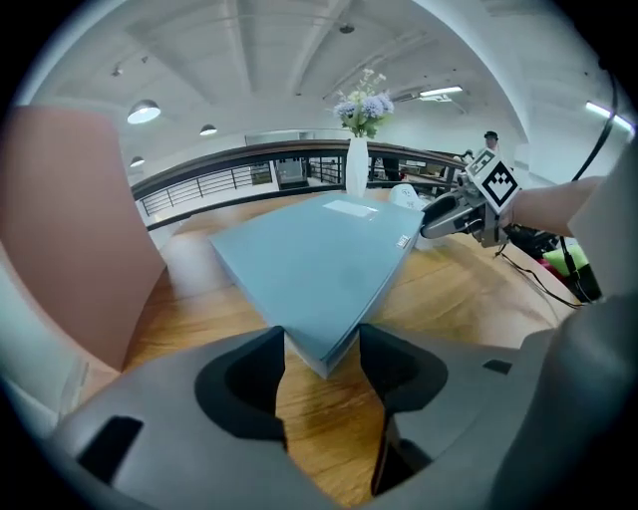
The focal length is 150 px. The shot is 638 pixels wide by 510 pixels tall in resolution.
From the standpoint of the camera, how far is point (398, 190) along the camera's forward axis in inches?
16.63

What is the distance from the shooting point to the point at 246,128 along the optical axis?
437.1cm

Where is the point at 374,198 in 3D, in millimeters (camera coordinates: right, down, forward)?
(215, -215, 548)

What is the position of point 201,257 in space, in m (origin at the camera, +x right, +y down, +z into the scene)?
(-0.244, 0.008, 0.269)

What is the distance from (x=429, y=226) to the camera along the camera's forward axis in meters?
0.220

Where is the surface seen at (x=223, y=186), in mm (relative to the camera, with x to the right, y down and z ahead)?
(-3800, -2685, 5152)

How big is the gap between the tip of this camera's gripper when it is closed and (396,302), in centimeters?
10.9

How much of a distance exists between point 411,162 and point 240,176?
6485 mm

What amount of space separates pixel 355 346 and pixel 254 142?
7749 millimetres

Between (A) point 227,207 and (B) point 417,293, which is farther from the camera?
(A) point 227,207

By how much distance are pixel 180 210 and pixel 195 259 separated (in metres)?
7.322

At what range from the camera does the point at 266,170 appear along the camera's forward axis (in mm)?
5653

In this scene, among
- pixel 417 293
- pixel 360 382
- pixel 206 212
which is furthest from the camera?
pixel 206 212

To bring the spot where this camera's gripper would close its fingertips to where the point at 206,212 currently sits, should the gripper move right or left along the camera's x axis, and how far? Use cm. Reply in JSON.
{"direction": "left", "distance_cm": 46.4}

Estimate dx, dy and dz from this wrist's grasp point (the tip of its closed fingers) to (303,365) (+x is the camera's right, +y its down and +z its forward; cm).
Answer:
(-2.2, 5.0, 1.0)

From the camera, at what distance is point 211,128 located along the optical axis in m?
3.006

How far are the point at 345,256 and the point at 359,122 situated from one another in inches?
17.10

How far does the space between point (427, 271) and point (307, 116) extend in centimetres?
699.3

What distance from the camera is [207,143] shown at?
415.2 centimetres

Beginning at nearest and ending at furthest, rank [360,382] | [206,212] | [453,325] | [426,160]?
[360,382] → [453,325] → [206,212] → [426,160]

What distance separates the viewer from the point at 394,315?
0.157 metres

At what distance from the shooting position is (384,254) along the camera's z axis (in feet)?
0.444

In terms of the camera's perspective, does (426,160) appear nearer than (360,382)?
No

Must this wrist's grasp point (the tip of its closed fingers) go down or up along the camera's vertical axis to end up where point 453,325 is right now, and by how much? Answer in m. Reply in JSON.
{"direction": "down", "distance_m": 0.032}

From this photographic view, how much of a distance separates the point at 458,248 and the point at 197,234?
26.00 inches

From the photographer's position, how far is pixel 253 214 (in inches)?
17.73
